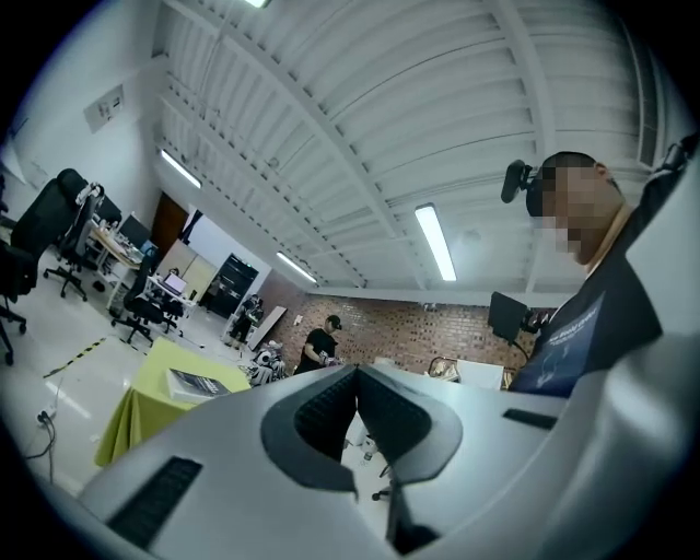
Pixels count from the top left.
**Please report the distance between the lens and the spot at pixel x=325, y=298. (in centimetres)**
459.8 cm.

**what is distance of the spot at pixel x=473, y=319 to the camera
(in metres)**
2.114 m.

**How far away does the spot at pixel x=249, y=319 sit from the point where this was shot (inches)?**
149.4 in.

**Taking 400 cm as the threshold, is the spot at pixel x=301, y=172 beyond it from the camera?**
No.

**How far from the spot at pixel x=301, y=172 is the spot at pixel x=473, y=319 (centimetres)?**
321.1 cm.

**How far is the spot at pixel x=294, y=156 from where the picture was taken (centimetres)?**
174.7 cm.

